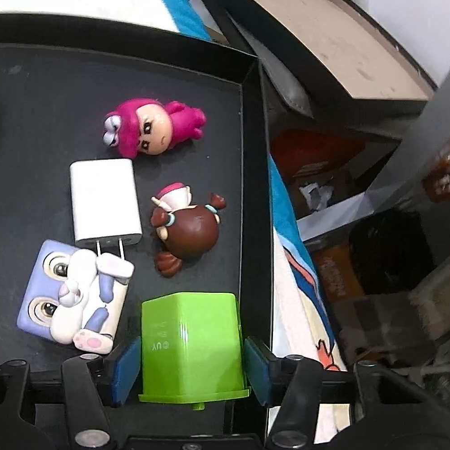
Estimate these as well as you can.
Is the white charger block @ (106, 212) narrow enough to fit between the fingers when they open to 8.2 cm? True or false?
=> True
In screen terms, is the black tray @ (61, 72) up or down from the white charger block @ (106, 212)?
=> Up
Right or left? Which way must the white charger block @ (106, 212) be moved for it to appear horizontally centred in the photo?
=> Right
